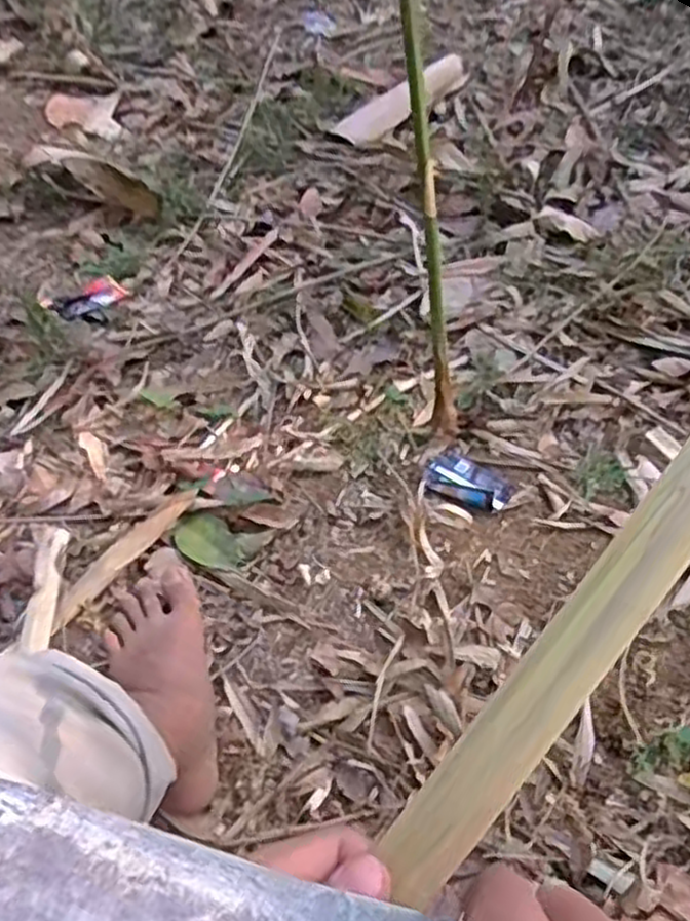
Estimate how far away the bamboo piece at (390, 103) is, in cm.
150.8
